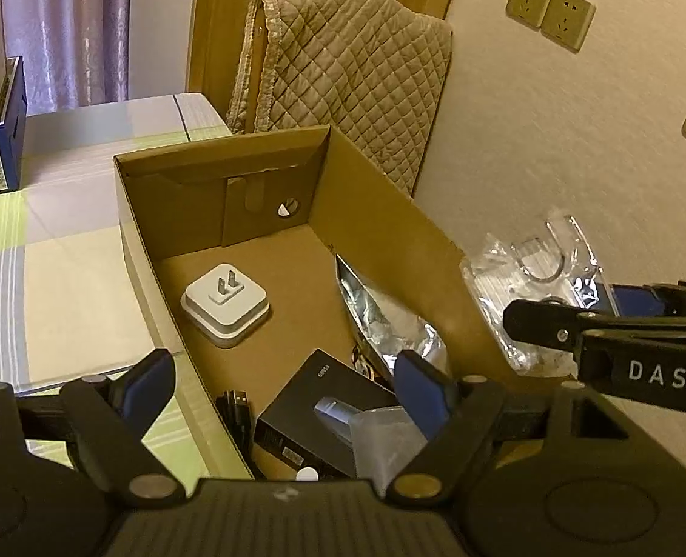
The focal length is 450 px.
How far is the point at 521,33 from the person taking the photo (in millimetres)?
664

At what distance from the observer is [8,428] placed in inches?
2.53

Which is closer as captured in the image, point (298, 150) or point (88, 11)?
point (298, 150)

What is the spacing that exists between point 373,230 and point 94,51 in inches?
49.80

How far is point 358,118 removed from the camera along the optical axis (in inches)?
31.07

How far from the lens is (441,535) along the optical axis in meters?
0.053

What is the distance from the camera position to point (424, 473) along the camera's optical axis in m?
0.068

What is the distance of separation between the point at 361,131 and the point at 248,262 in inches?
18.27

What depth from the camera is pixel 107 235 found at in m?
0.423

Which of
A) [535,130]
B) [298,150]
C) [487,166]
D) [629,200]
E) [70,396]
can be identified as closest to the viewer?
[70,396]

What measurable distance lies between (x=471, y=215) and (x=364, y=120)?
287 mm

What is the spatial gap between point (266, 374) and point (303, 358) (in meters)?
0.038

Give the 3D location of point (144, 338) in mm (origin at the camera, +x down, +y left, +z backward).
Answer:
(54, 169, -361)

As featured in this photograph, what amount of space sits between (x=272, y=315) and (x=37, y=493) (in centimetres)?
36.6

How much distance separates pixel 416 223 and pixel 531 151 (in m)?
0.486

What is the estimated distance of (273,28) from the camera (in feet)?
1.907

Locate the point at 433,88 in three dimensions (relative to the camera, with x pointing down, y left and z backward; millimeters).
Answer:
(-371, -187, -829)

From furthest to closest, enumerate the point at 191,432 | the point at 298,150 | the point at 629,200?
the point at 629,200 > the point at 298,150 > the point at 191,432

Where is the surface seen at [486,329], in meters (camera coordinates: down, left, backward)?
(0.039, -0.109, -0.332)

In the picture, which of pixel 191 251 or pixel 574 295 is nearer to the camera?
pixel 574 295

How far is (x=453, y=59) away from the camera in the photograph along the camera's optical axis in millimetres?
812

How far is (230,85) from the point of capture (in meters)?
0.681

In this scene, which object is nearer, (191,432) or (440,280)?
(191,432)
